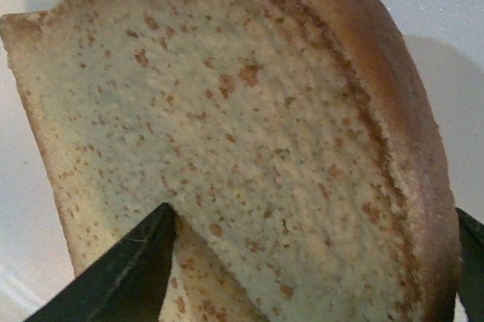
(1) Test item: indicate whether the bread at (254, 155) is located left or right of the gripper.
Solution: Left, I think.
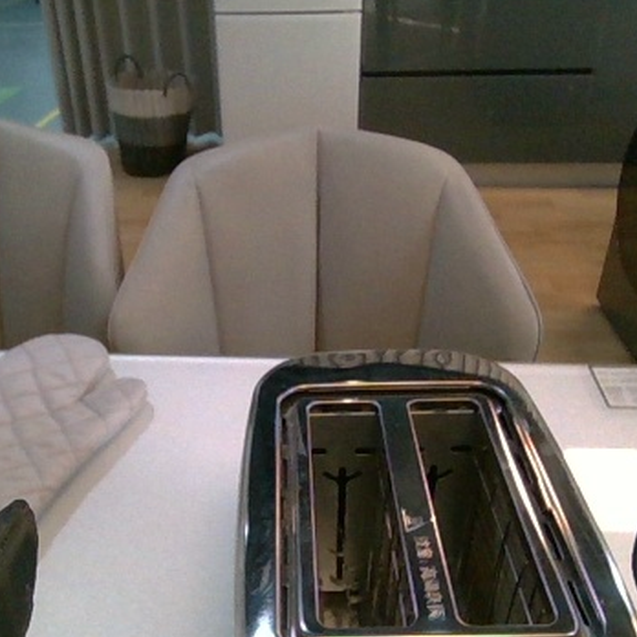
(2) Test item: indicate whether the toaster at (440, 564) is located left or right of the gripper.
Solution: Right, I think.
